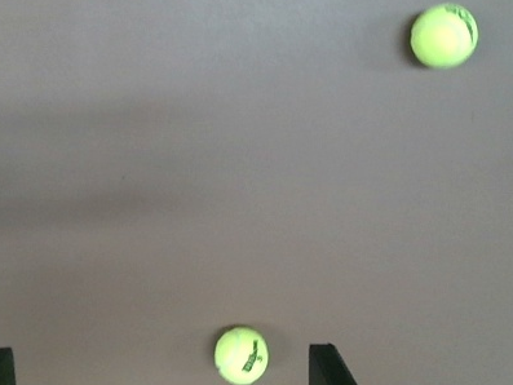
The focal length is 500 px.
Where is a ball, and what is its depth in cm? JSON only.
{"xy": [443, 32], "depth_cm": 52.8}
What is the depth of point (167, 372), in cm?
68.9
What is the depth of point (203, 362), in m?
0.686
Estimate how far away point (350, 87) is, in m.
0.594
